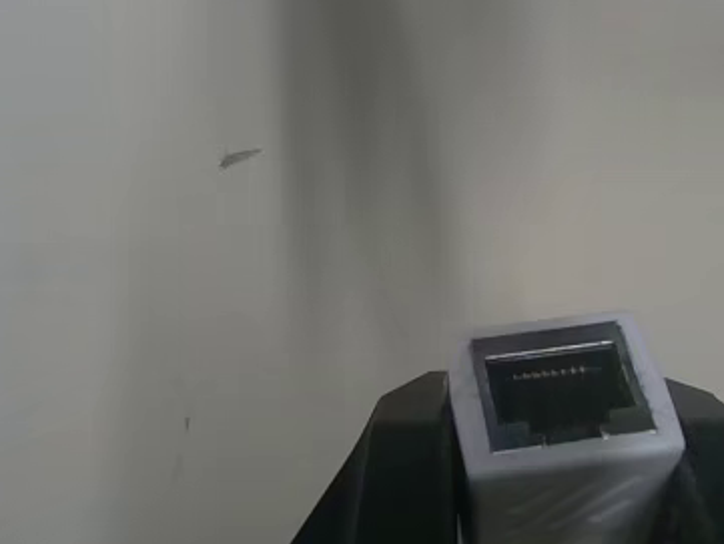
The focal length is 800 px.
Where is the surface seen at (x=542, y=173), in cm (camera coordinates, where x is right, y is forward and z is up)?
(3.0, 13.1, 1.6)

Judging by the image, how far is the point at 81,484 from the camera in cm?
10.7

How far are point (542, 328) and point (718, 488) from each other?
2.4 cm

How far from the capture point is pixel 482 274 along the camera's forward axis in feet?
0.40

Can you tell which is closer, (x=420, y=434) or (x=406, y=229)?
(x=420, y=434)

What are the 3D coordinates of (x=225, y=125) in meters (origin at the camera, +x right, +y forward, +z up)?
(-0.023, 0.143, 0.025)

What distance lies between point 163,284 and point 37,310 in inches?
0.72

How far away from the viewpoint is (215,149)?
14.0 centimetres

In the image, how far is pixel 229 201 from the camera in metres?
0.13

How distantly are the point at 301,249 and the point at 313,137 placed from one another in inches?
0.93

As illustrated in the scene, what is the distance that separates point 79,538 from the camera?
10.2 cm

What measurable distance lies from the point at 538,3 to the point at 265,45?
0.173 ft

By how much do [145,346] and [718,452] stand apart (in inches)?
3.18

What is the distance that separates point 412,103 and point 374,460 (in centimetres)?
8.5

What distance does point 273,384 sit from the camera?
0.371 ft

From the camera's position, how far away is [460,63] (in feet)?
0.48

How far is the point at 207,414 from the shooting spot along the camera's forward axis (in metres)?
0.11

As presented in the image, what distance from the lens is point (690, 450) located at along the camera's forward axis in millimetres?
69

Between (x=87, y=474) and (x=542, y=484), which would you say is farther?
(x=87, y=474)

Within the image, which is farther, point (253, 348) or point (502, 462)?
point (253, 348)

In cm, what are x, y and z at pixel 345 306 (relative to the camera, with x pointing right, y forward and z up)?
(-0.2, 11.9, -0.5)
